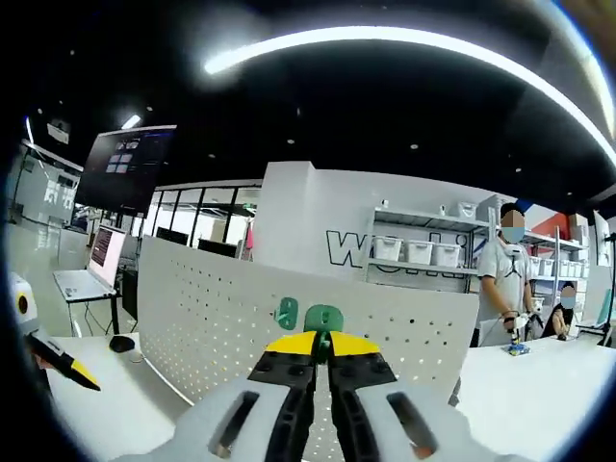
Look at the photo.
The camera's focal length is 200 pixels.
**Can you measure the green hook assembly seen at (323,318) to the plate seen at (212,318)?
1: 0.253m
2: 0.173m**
1

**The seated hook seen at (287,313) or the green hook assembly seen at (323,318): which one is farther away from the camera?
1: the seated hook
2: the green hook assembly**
1

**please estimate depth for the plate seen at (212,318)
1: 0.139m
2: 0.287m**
2

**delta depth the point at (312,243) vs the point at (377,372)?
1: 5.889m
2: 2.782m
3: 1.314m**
2

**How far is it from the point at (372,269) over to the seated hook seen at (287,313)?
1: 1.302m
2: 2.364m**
2

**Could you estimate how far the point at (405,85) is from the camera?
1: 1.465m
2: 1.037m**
1

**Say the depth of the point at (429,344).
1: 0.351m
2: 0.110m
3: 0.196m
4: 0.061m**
3

